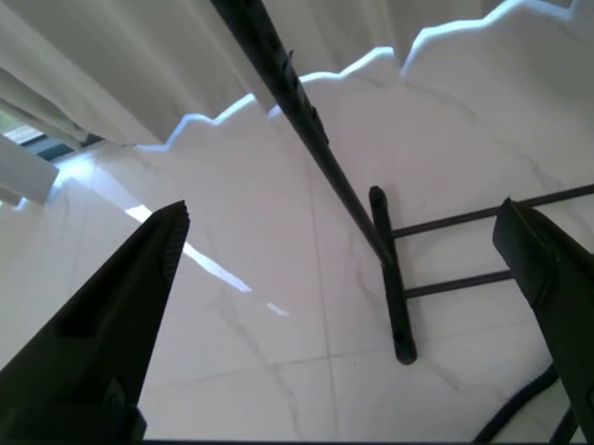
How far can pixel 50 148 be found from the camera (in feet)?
4.947

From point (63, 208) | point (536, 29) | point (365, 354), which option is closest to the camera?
point (365, 354)

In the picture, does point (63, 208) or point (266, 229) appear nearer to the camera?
point (266, 229)

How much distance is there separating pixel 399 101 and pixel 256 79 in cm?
40.4

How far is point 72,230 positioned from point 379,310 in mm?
1048

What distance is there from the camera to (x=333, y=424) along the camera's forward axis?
2.600 feet

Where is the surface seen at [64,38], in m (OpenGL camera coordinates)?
(-0.588, 0.467, -1.034)

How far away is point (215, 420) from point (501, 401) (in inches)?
23.01

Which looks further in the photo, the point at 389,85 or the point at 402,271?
the point at 389,85

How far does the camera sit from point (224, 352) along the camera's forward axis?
949mm

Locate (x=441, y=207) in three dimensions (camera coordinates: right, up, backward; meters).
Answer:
(0.328, 0.035, -0.907)

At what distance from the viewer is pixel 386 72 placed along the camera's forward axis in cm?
114.5

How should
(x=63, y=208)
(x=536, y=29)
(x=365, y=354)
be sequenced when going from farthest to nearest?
1. (x=63, y=208)
2. (x=536, y=29)
3. (x=365, y=354)

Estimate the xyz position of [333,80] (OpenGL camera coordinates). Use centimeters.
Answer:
(11.0, 42.5, -120.8)

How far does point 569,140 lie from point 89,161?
1.471m

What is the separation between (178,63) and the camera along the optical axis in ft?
3.820

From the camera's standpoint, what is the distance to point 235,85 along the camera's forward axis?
48.87 inches

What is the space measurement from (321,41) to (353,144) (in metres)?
0.310

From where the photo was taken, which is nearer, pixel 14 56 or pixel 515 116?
pixel 515 116

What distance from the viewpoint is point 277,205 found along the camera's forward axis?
1.079m

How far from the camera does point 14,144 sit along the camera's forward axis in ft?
4.477

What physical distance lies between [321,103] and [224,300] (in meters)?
0.628

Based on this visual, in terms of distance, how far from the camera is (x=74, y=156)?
4.944 ft
